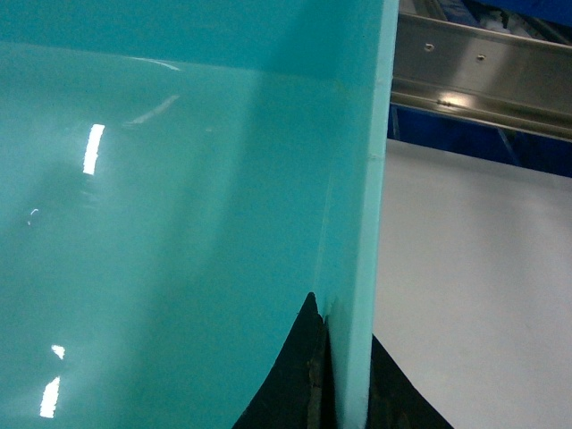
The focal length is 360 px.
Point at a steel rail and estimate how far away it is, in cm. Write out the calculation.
Location: (483, 75)
Edges: (476, 120), (494, 32)
Apparent size = √((494 − 476)² + (120 − 32)²) = 90 px
Physical size ≈ 10.8 cm
Depth = focal length × physical size / apparent size = 360 × 10.8 / 90 = 43.2 cm
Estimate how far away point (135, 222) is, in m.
0.175
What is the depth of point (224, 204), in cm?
17.7
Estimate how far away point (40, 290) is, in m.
0.165
